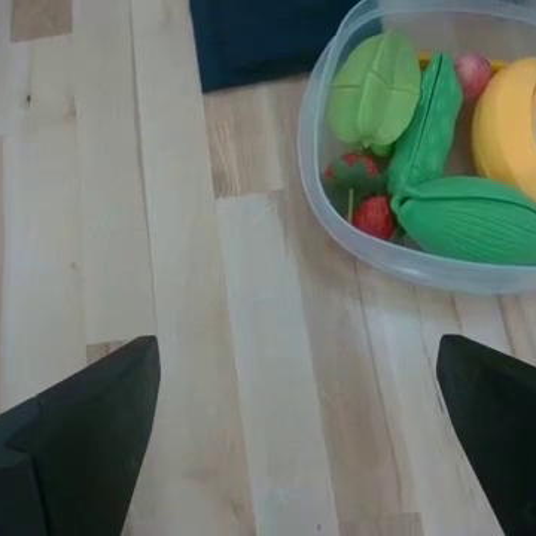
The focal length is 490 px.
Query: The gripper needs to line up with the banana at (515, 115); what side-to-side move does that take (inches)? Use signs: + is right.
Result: 5.3
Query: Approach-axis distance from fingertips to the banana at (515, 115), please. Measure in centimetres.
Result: 18.8
